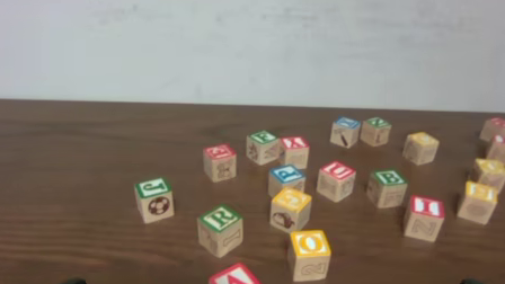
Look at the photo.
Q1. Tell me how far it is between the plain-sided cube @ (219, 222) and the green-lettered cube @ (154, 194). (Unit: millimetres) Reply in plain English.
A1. Straight-line distance, the plain-sided cube @ (219, 222) to the green-lettered cube @ (154, 194): 74 millimetres.

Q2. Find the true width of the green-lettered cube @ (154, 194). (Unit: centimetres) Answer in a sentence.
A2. The green-lettered cube @ (154, 194) is roughly 3.2 centimetres across.

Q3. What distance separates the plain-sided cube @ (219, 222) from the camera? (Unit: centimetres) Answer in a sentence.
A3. The depth of the plain-sided cube @ (219, 222) is 32.3 centimetres.

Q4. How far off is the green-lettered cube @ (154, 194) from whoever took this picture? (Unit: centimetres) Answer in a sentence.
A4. The range from the camera to the green-lettered cube @ (154, 194) is 34.9 centimetres.

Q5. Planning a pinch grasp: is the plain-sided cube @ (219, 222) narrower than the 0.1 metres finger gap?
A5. yes

